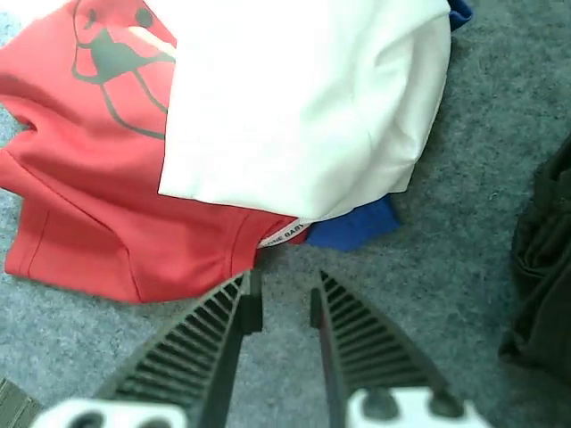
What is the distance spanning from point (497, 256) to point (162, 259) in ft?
0.621

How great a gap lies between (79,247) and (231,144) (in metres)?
0.137

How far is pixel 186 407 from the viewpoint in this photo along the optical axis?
0.077m

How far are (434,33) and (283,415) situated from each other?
0.730ft

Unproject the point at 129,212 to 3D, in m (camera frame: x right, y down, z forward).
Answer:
(-0.084, -0.001, 0.221)

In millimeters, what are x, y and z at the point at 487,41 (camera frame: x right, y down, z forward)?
(119, -101, 236)

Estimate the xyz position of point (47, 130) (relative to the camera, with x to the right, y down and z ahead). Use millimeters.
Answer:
(-124, -44, 212)

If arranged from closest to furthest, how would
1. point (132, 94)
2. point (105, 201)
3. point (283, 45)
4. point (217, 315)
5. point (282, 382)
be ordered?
point (217, 315) → point (283, 45) → point (132, 94) → point (105, 201) → point (282, 382)

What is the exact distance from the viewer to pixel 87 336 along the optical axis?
10.17 inches

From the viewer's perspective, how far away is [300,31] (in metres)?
0.170

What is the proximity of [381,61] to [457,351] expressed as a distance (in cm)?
16.6

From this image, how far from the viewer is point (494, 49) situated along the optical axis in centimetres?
23.6

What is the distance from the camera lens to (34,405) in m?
0.254

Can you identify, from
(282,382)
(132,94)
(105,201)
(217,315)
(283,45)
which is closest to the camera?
(217,315)

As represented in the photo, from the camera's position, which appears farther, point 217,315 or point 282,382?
point 282,382

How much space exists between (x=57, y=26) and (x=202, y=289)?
16.2cm

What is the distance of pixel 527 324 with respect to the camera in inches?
8.87

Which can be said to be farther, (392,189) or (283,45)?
(392,189)

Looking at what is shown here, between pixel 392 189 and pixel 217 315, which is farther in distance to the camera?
pixel 392 189

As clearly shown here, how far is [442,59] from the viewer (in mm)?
194

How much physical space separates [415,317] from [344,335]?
0.153 m

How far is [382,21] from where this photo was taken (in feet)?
0.560

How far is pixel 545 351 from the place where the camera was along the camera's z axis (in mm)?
220
